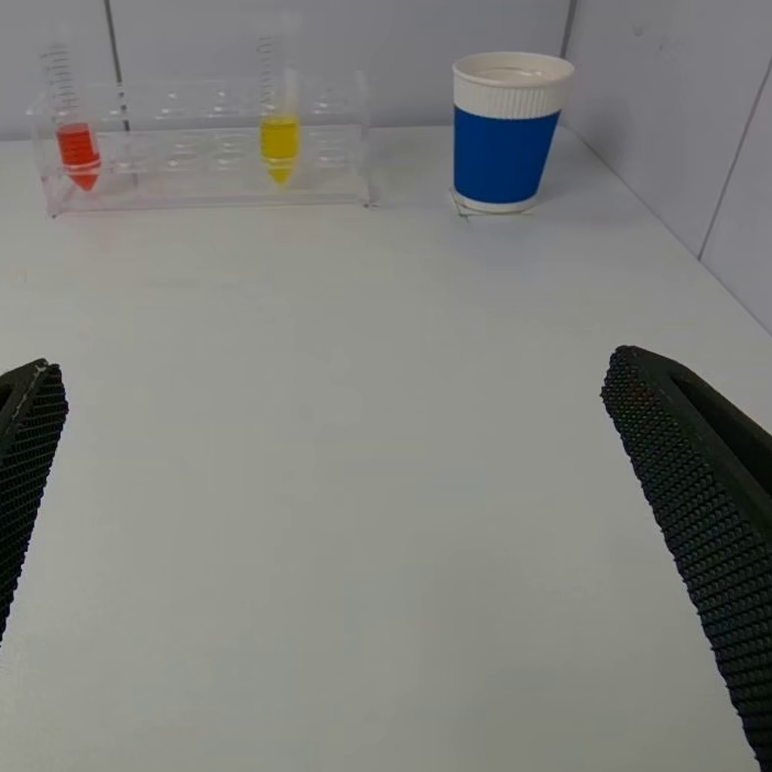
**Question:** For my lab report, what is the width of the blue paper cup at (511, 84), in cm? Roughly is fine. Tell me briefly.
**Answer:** The real width of the blue paper cup at (511, 84) is roughly 6 centimeters.

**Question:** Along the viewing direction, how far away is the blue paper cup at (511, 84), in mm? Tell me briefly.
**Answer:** The distance between the lens and the blue paper cup at (511, 84) is 440 millimeters.

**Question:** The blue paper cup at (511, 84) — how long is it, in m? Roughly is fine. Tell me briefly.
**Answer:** The physical length of the blue paper cup at (511, 84) comes to roughly 0.11 meters.

